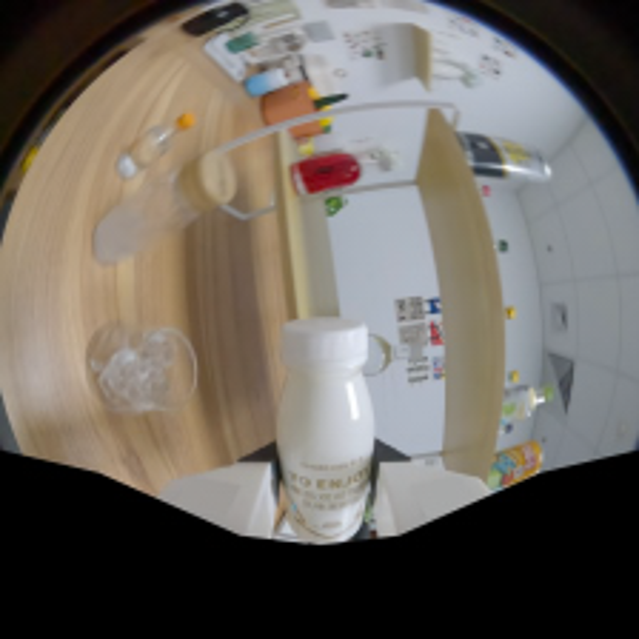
Operator: Guess how far the point at (269, 178) is from the lens.
Robot: 22.3 in
Operator: Distance of the point at (283, 203) relative to the point at (417, 383)?
Robot: 80.5 in
Operator: please estimate depth for the point at (115, 340)
Robot: 5.7 in
Operator: What's the distance from my viewpoint to the point at (124, 372)?
Robot: 5.2 in
Operator: The point at (417, 383) and the point at (269, 241): which is further from the camera?
Robot: The point at (417, 383)
Operator: depth from camera for the point at (144, 480)
Robot: 6.2 in
Operator: Looking at this photo, what's the depth of the point at (283, 203)?
Robot: 7.9 in
Operator: I'm wondering how far the point at (269, 178) is from the point at (124, 372).
Robot: 23.5 in
